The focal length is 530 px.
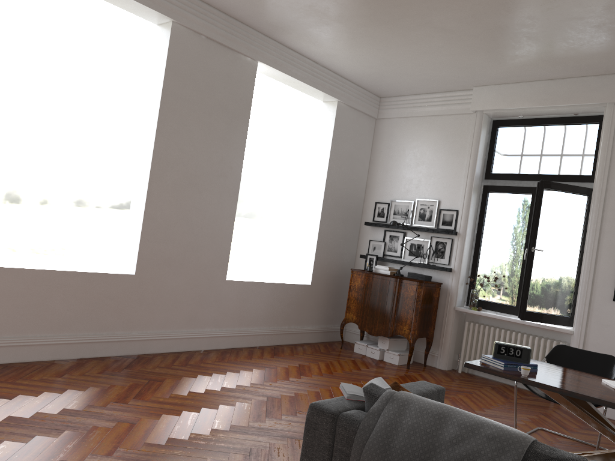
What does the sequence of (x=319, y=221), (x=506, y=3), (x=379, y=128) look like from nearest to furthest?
(x=506, y=3)
(x=319, y=221)
(x=379, y=128)

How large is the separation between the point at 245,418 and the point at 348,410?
1751mm

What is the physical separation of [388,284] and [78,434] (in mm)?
4738

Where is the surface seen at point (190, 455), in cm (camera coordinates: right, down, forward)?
(-77, 140, 348)

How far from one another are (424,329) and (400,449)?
5026 mm

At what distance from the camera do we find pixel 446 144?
25.6 ft

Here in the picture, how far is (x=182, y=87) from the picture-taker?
594 cm

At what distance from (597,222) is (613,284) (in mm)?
757

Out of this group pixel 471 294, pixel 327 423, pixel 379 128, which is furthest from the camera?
pixel 379 128

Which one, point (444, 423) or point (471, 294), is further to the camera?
point (471, 294)

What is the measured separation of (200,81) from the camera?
6.10 meters

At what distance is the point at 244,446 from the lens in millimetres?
3767

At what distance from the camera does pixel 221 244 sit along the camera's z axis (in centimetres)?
659

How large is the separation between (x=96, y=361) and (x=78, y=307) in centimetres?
58

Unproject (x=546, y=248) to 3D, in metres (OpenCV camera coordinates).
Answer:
(2.97, 0.08, 6.61)

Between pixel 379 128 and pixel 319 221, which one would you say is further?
pixel 379 128

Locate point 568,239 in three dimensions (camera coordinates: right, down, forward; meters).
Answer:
(3.26, -0.04, 6.64)

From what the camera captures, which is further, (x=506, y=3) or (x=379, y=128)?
(x=379, y=128)

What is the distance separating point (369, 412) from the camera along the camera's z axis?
2.69 metres

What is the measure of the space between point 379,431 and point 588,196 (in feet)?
17.6

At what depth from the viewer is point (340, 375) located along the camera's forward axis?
6.27 metres

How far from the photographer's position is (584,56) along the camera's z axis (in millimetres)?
5943

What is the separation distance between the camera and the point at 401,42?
6.31 m
